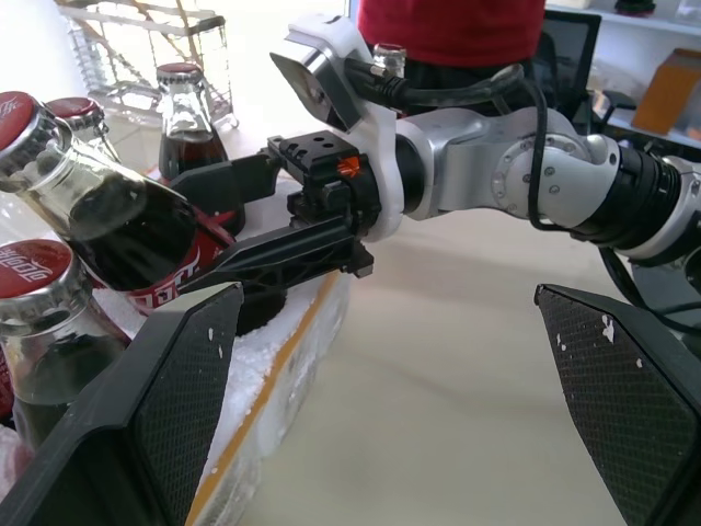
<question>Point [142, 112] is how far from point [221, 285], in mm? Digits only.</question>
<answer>602</answer>
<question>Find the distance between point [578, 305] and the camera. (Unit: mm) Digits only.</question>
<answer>86</answer>
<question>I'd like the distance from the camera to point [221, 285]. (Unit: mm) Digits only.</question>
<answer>99</answer>
